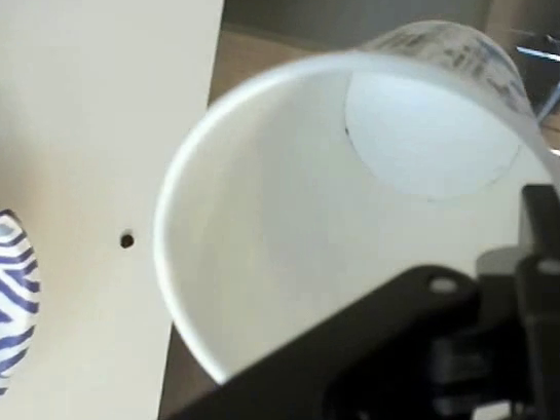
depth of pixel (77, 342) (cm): 49.0
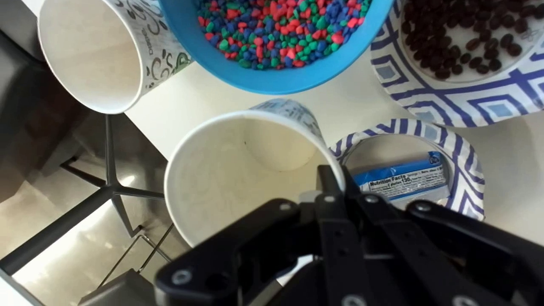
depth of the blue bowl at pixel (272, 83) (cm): 25.7
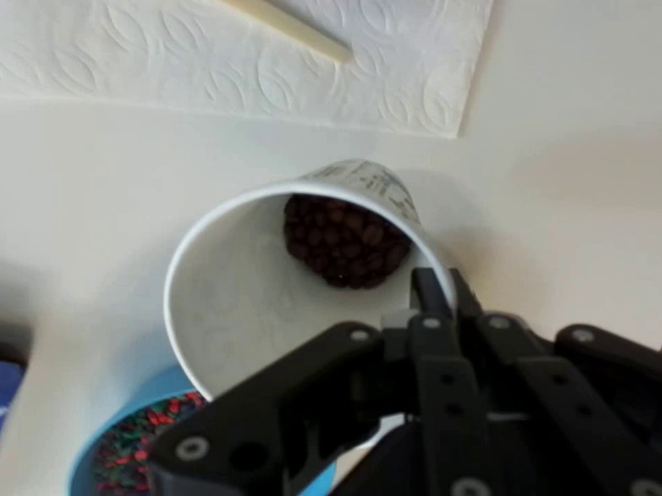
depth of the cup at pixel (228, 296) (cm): 18.2
